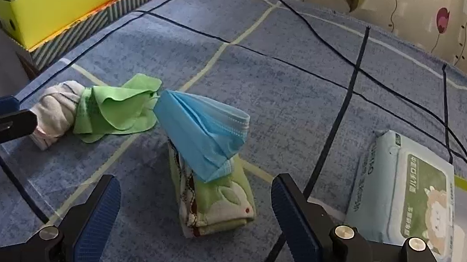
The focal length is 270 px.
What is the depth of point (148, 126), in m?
0.274
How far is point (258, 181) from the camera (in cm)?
22.9
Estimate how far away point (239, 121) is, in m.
0.180
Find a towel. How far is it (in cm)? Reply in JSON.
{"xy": [220, 204], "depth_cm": 18.5}
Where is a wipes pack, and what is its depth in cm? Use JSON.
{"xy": [403, 196], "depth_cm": 13.9}
